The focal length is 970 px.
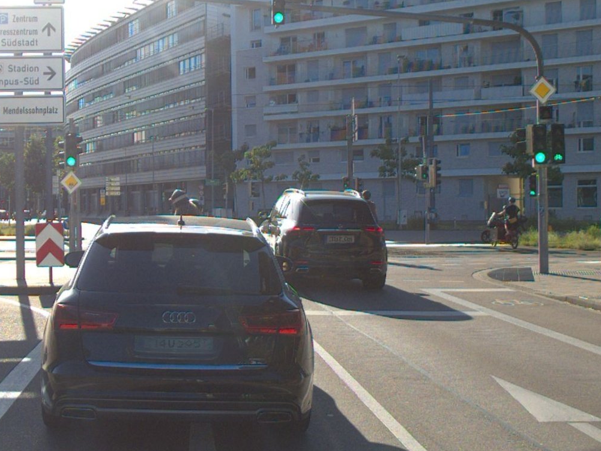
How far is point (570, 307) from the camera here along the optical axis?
15435 millimetres

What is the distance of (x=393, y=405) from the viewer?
7.82 metres

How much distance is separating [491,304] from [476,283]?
3.60 metres

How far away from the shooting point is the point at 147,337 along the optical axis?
19.3 feet

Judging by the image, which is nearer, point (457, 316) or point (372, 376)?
point (372, 376)

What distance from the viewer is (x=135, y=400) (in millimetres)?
5744

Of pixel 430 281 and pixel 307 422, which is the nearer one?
pixel 307 422

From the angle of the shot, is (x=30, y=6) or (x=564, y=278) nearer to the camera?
(x=30, y=6)

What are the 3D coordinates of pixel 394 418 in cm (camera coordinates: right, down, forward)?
(68, 136, 730)

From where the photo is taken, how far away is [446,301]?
16.1 meters

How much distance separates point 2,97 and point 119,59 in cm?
234

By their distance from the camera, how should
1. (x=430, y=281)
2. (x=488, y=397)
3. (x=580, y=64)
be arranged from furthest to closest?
(x=580, y=64), (x=430, y=281), (x=488, y=397)

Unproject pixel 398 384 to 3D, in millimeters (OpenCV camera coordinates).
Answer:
(865, 1338, 8750)

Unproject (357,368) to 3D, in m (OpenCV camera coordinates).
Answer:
(0.54, 1.30, 9.41)

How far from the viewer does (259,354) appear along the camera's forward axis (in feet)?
19.5

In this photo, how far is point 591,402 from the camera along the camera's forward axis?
8.12 meters

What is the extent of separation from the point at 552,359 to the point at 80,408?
6.04 m

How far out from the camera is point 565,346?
1129 centimetres

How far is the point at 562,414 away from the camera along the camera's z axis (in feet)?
25.1

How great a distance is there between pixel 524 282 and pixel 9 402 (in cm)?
1356

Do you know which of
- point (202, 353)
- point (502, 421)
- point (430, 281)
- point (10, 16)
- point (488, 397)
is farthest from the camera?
point (430, 281)

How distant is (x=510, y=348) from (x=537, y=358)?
701mm

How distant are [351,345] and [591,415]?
380 centimetres
